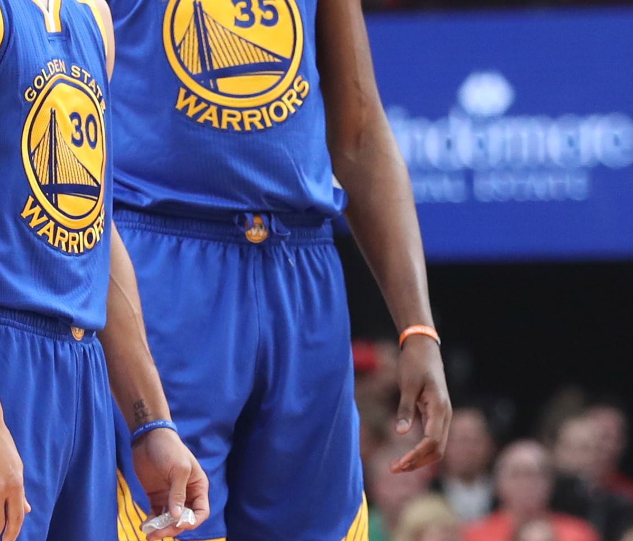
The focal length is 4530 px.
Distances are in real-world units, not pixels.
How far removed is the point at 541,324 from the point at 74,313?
16.2 metres

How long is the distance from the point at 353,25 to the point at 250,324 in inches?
29.6

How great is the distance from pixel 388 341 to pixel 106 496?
1347 centimetres

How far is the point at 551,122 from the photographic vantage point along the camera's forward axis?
773 inches

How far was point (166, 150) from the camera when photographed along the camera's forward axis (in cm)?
817

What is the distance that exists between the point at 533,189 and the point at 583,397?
3.02 meters

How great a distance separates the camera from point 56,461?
7.13m

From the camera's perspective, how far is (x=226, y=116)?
8159 millimetres

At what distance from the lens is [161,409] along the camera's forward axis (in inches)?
295

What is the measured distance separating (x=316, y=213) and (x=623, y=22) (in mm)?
11320

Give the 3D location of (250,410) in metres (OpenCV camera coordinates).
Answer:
(-0.12, 0.26, 8.24)

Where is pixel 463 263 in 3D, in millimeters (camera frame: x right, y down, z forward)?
(668, -33, 20675)

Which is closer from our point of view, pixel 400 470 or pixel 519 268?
pixel 400 470

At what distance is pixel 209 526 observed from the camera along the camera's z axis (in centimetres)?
805

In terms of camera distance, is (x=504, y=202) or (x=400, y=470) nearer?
(x=400, y=470)

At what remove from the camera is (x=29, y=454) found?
704 centimetres

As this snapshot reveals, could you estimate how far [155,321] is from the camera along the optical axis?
814cm

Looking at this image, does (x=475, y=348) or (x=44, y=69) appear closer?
(x=44, y=69)

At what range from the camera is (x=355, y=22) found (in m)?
8.65

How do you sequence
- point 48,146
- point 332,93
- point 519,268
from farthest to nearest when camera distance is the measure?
1. point 519,268
2. point 332,93
3. point 48,146

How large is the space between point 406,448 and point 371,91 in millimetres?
9825

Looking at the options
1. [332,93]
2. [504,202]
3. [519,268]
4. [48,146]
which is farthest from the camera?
[519,268]

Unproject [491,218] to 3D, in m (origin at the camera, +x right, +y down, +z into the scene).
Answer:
(0.76, -0.23, 19.75)
